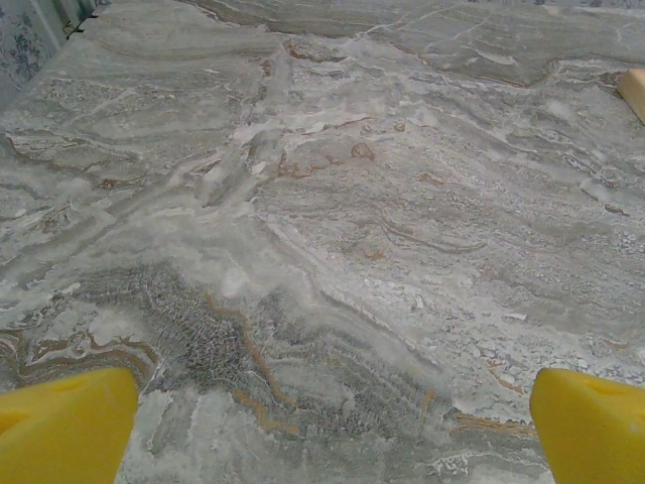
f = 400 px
Question: Tell me the distance between the camera and the spot at column 69, row 123.
Answer: 25.0 cm.

Question: Distance of the spot at column 570, row 454 from the lens?
Answer: Approximately 7.9 cm.

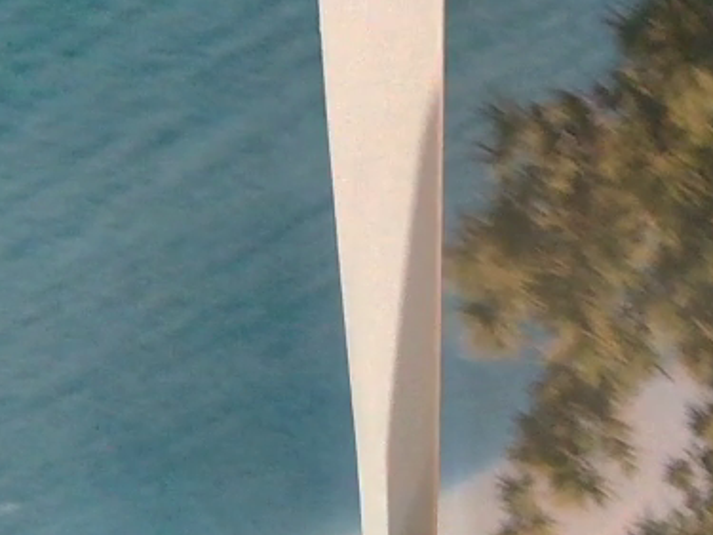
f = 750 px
Question: Tell me the distance between the camera and the spot at column 424, row 158.
Answer: 11.3 cm.

Question: Distance of the spot at column 208, row 317 from the lens?
Answer: Approximately 11.1 cm.

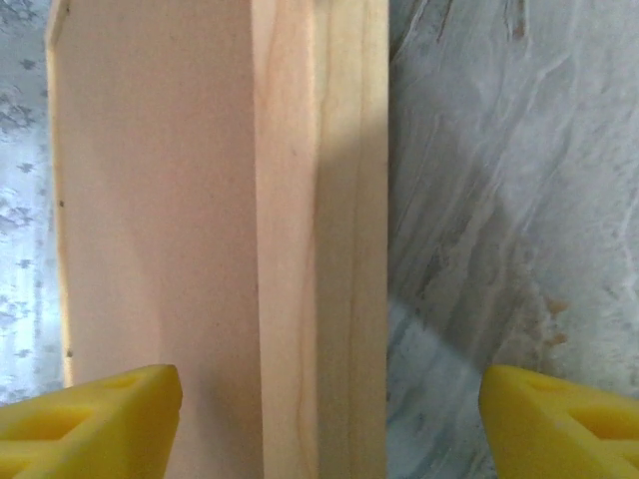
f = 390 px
Question: Tell me the distance between the camera and the spot at column 416, row 186.
Answer: 11.5 cm.

Question: Distance of the spot at column 336, row 57 from the lens?
Answer: Approximately 7.0 cm.

